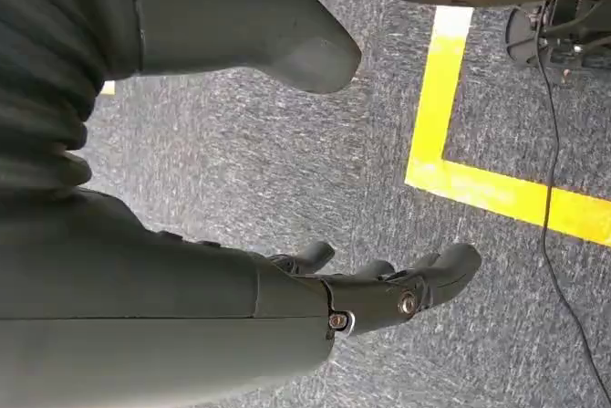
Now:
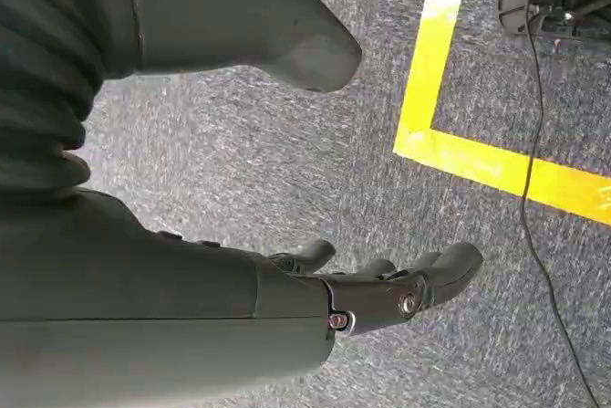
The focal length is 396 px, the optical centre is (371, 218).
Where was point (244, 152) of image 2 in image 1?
[255, 185]
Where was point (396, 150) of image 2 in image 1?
[407, 180]
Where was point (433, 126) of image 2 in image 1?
[445, 156]
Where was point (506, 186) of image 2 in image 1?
[522, 215]
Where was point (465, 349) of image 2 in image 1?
[486, 380]
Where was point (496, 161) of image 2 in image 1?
[510, 190]
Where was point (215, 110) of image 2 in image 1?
[225, 144]
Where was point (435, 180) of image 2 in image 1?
[448, 210]
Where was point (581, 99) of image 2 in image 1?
[593, 127]
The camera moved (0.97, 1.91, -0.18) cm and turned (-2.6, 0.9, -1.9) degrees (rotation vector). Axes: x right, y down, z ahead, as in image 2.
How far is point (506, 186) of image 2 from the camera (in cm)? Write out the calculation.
In image 1: (522, 215)
Lens distortion: small
Corrected for the turn = (522, 215) rotated by (2.6, -0.9, 1.9) degrees = (515, 202)
Shift in y = 202 - 186 = 16 px
Pixels from centre = 202 - 218 = -16 px
Depth = (focal length × move down - pixels from centre × move ahead) / shift = (396 × 1.91 - (-16) × (-0.18)) / 16 = (756.36 - 2.88) / 16 = 753.48 / 16 = 47.1 cm
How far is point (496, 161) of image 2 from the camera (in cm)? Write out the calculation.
In image 1: (510, 190)
Lens distortion: small
Corrected for the turn = (510, 190) rotated by (2.6, -0.9, 1.9) degrees = (505, 177)
Shift in y = 177 - 161 = 16 px
Pixels from centre = 177 - 218 = -41 px
Depth = (focal length × move down - pixels from centre × move ahead) / shift = (396 × 1.91 - (-41) × (-0.18)) / 16 = (756.36 - 7.38) / 16 = 748.98 / 16 = 46.8 cm
